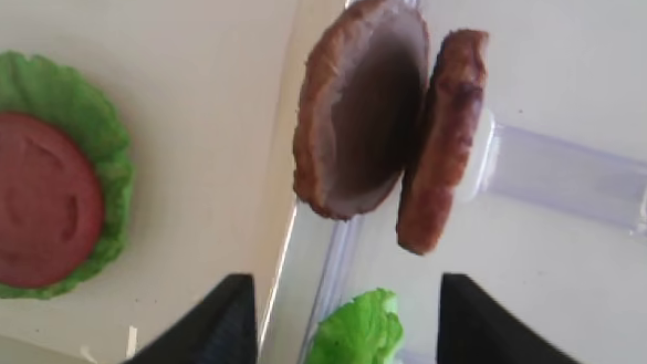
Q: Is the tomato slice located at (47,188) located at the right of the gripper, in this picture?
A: no
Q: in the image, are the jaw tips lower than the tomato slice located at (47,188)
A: Yes.
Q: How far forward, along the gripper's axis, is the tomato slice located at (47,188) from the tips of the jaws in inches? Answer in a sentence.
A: The remaining forward travel before the fingers are even with the tomato slice located at (47,188) is 5.3in.
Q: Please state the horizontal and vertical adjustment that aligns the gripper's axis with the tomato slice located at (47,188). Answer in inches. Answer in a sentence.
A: The sideways and vertical offset from the gripper's axis to the tomato slice located at (47,188) is 5.5in left and 0.8in down.
